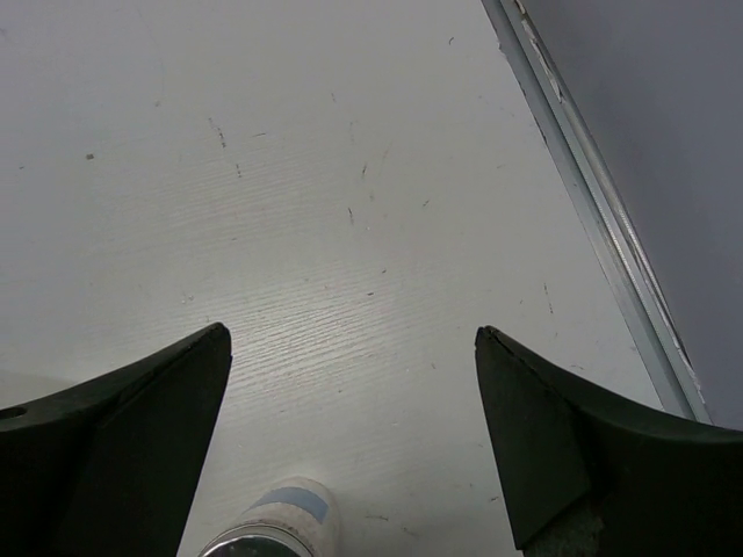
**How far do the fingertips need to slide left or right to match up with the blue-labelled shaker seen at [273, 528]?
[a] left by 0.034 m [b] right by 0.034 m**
[a]

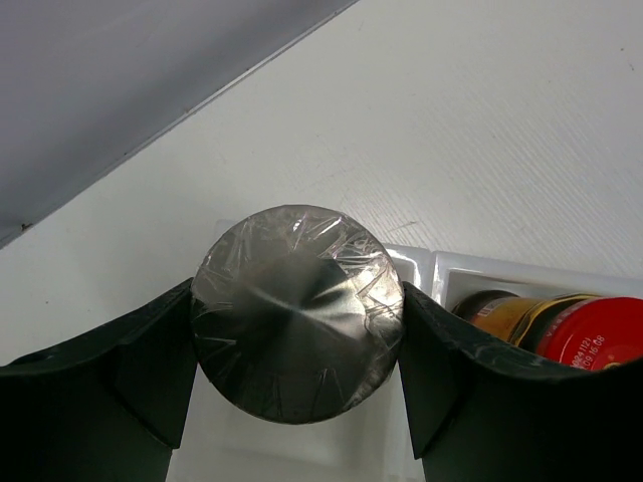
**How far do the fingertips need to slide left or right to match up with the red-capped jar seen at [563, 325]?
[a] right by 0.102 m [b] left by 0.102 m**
[a]

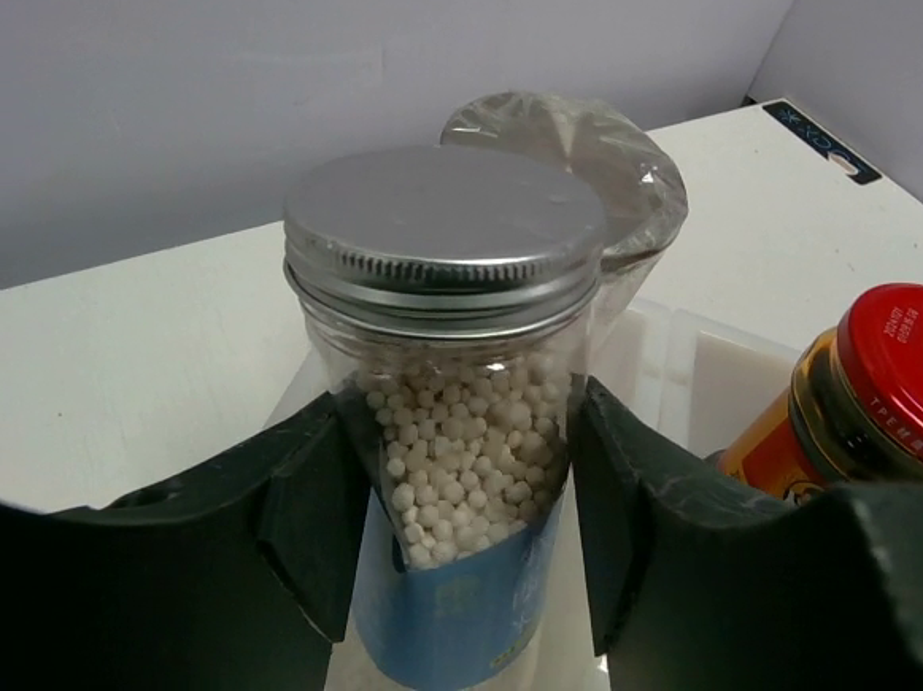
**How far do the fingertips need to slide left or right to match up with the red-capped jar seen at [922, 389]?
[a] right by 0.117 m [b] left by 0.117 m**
[a]

